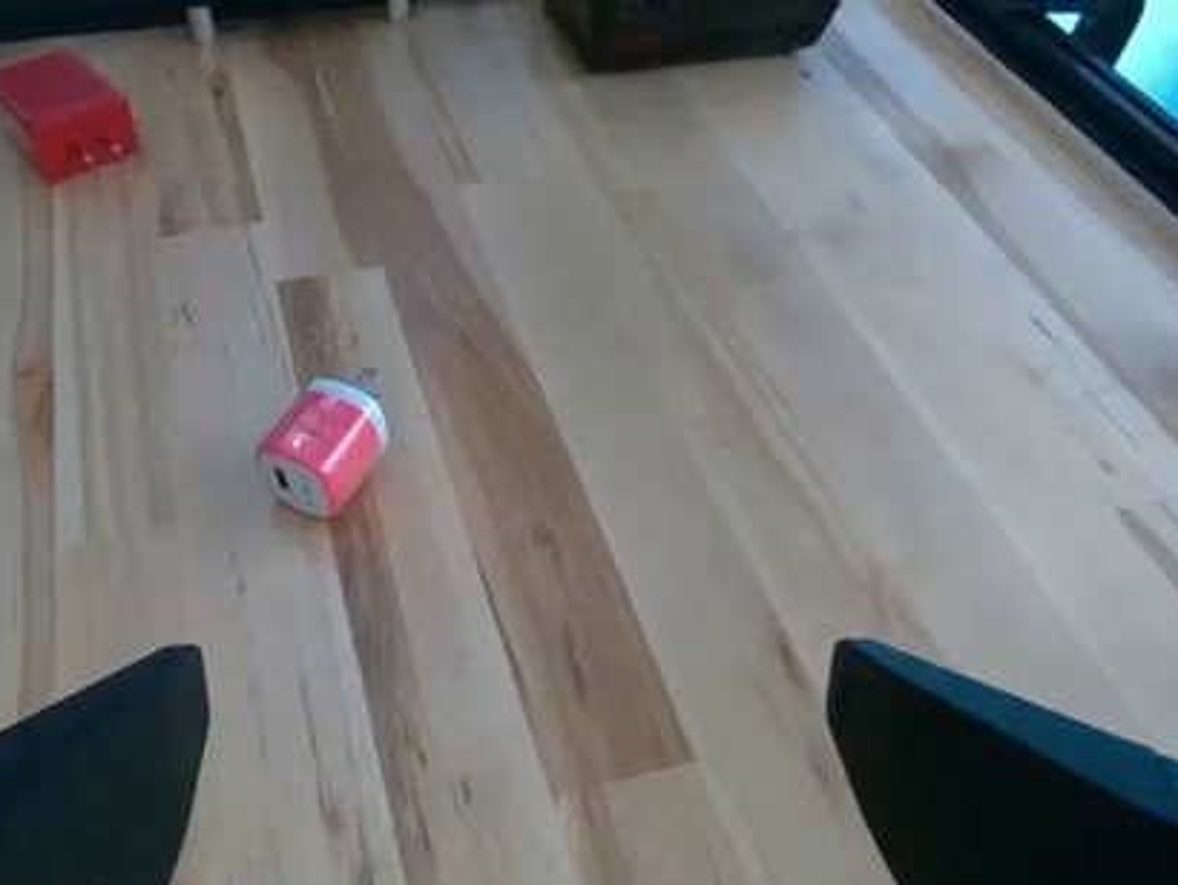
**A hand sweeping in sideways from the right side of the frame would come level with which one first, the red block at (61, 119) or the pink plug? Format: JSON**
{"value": "the pink plug"}

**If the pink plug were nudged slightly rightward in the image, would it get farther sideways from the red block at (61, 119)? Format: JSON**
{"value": "yes"}

